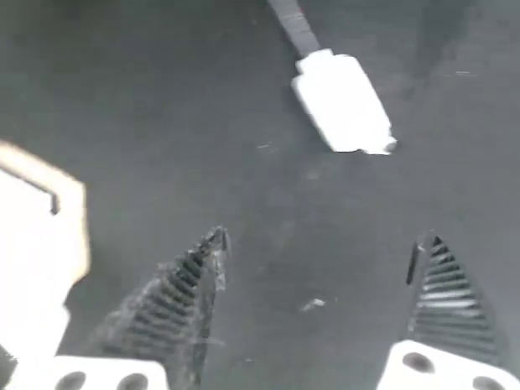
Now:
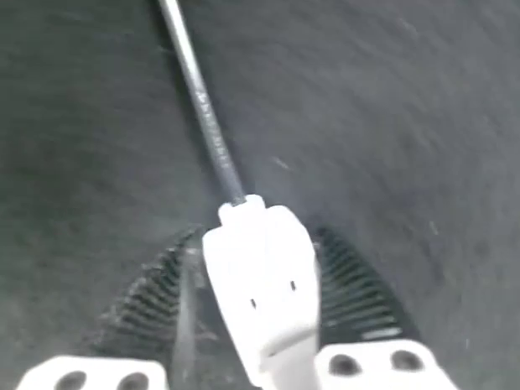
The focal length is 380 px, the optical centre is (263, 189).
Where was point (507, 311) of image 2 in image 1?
[430, 173]
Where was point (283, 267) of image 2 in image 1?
[338, 118]
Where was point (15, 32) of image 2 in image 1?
out of view
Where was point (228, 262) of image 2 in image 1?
[313, 113]
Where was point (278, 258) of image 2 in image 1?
[336, 114]
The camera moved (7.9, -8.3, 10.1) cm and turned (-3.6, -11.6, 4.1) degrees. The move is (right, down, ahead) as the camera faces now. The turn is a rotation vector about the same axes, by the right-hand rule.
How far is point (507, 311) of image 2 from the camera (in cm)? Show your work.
Same point in image 1: (430, 173)
Lens distortion: small
Without the rotation = (430, 173) rotated by (3.6, 11.6, -4.1) degrees = (531, 129)
Parallax in y = 129 - 311 = -182 px
Pixels from centre = 129 - 189 = -60 px
Depth = (focal length * move down - pixels from centre * move ahead) / parallax = (380 * (-8.3) - (-60) * 10.1) / (-182) = (-3154 - (-606)) / (-182) = -2548 / (-182) = 14.0 cm
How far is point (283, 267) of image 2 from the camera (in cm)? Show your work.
Same point in image 1: (338, 118)
Lens distortion: small
Without the rotation = (338, 118) rotated by (3.6, 11.6, -4.1) degrees = (417, 79)
Parallax in y = 79 - 267 = -188 px
Pixels from centre = 79 - 189 = -110 px
Depth = (focal length * move down - pixels from centre * move ahead) / parallax = (380 * (-8.3) - (-110) * 10.1) / (-188) = (-3154 - (-1111)) / (-188) = -2043 / (-188) = 10.9 cm
